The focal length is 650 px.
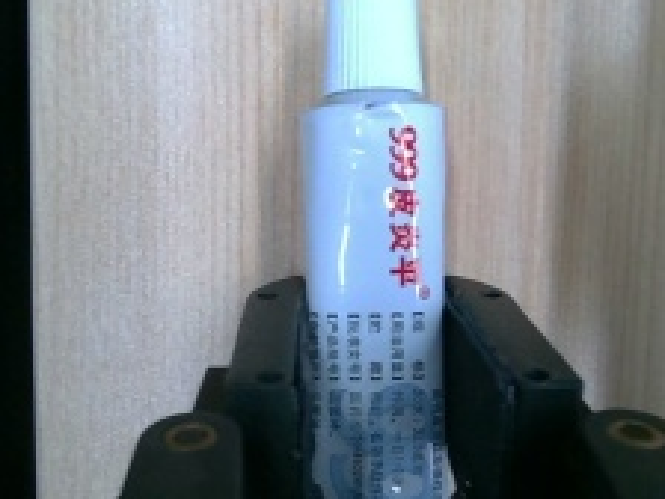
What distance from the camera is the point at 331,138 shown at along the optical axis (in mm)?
80

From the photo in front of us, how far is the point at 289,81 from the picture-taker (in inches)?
4.33

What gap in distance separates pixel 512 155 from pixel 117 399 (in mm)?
80

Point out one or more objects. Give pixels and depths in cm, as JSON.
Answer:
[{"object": "tube", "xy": [372, 271], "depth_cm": 8.1}, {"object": "wooden table", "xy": [583, 152], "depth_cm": 11.0}, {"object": "white cap", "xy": [372, 31], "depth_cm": 8.2}]

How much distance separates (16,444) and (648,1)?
5.21 inches

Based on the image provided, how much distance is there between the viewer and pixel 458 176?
0.362 ft

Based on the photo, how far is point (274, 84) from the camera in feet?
0.36

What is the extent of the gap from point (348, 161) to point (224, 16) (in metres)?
0.04

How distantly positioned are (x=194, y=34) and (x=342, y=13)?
0.120 ft

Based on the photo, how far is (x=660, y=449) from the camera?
0.211ft

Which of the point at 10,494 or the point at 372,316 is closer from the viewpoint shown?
the point at 372,316

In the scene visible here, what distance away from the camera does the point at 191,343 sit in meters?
0.11

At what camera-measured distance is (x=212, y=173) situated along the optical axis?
0.362 ft

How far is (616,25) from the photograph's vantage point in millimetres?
110

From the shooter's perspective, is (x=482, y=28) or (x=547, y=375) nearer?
(x=547, y=375)

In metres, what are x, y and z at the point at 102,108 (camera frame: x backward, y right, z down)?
(-0.110, -0.039, -0.024)

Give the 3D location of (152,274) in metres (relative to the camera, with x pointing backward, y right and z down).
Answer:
(-0.110, -0.031, 0.004)
